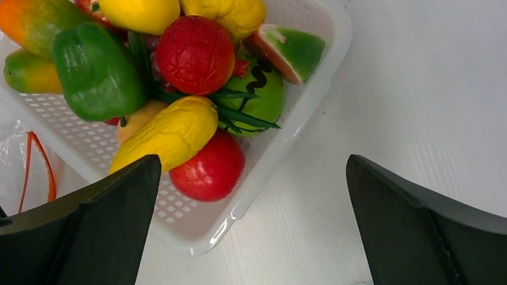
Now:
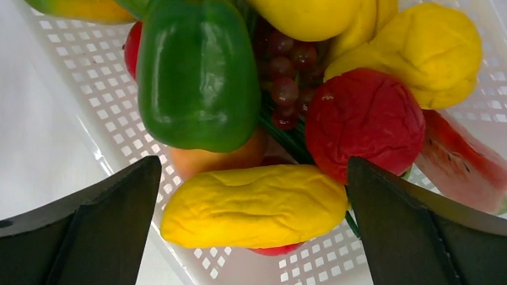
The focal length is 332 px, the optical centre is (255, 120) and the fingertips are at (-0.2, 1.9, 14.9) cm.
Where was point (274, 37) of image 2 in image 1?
[149, 43]
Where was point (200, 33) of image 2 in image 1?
[77, 42]
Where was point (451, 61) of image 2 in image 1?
out of view
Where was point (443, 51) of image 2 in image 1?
out of view
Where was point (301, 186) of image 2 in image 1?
[175, 108]
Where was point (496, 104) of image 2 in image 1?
[290, 8]
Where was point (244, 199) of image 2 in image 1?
[144, 133]
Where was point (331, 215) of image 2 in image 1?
[193, 113]
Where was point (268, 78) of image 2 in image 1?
[150, 65]
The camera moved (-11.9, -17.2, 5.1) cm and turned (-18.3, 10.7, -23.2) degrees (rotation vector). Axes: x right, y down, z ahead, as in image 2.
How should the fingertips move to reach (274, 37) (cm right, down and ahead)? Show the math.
In image 1: (149, 43)
Lens distortion: small
Without the rotation = (149, 43) rotated by (18.3, -10.7, 23.2) degrees = (127, -154)
Parallax in y = -154 - 37 = -191 px
Pixels from centre = -154 - 120 = -274 px
Depth = (focal length * move down - pixels from centre * move ahead) / parallax = (332 * (-17.2) - (-274) * 5.1) / (-191) = (-5710.4 - (-1397.4)) / (-191) = -4313 / (-191) = 22.6 cm
Right of the camera = (x - centre x) * depth / focal length = (274 - 255) * 22.6 / 332 = 1.3 cm
Down from the camera = (y - centre y) * depth / focal length = (37 - 120) * 22.6 / 332 = -5.7 cm
From the fingertips = (right, down, depth) - fingertips = (1.3, -5.7, 22.6) - (-0.2, 1.9, 14.9) = (1.5, -7.6, 7.7) cm
Between the fingers? no
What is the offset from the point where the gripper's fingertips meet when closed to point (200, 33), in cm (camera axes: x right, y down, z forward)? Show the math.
In image 1: (77, 42)
Lens distortion: small
Without the rotation = (77, 42) rotated by (18.3, -10.7, 23.2) degrees = (31, -209)
Parallax in y = -209 - 33 = -242 px
Pixels from centre = -209 - 120 = -329 px
Depth = (focal length * move down - pixels from centre * move ahead) / parallax = (332 * (-17.2) - (-329) * 5.1) / (-242) = (-5710.4 - (-1677.9)) / (-242) = -4032.5 / (-242) = 16.7 cm
Right of the camera = (x - centre x) * depth / focal length = (200 - 255) * 16.7 / 332 = -2.8 cm
Down from the camera = (y - centre y) * depth / focal length = (33 - 120) * 16.7 / 332 = -4.4 cm
From the fingertips = (right, down, depth) - fingertips = (-2.8, -4.4, 16.7) - (-0.2, 1.9, 14.9) = (-2.6, -6.3, 1.8) cm
Between the fingers? no
